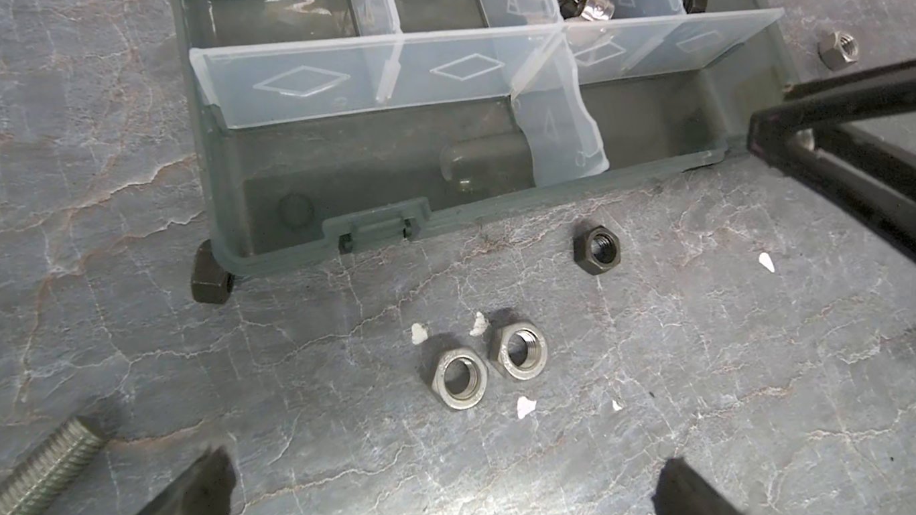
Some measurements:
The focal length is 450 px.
If this photo were mirrored left-to-right, would the black nut at 596,244 then appear to the right of the silver nut at 837,49? Yes.
Which edge should a side-to-side scan start from, right or left, if the black nut at 596,244 is meant to come after the silver screw at 63,453? Left.
If my eyes are on the silver screw at 63,453 and I'm where the camera is, should I glance right or left to spot the silver nut at 837,49? Right.
